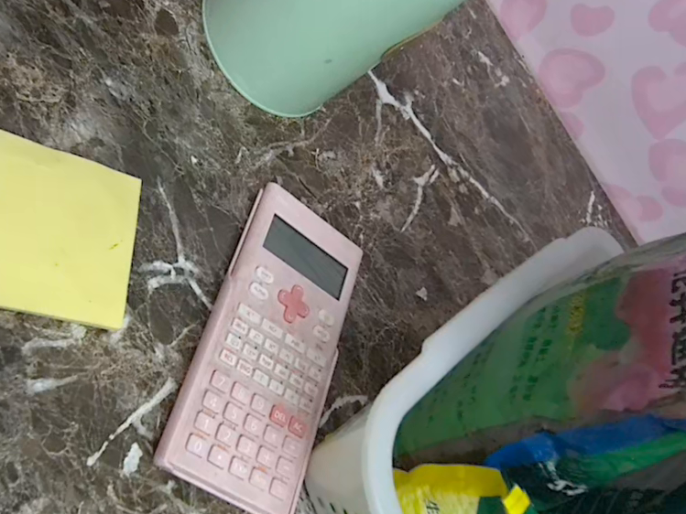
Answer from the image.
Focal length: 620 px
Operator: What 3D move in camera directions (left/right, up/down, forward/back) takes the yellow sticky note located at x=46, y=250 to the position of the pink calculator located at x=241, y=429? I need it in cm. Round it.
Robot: right 9, down 9 and forward 2
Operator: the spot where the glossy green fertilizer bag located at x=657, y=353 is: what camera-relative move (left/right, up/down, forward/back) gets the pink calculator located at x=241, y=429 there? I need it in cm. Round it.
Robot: right 16, up 5 and back 9
